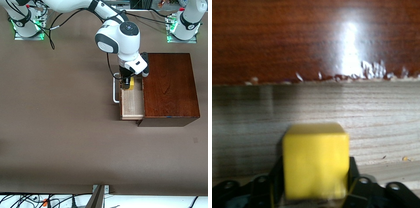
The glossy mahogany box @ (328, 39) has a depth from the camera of 83 millimeters.
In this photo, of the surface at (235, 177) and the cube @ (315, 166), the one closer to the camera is the cube @ (315, 166).
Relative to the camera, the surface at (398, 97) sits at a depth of 174 millimeters.
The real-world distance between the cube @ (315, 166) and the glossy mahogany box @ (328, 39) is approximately 88 millimeters.
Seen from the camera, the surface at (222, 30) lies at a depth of 79 millimeters.
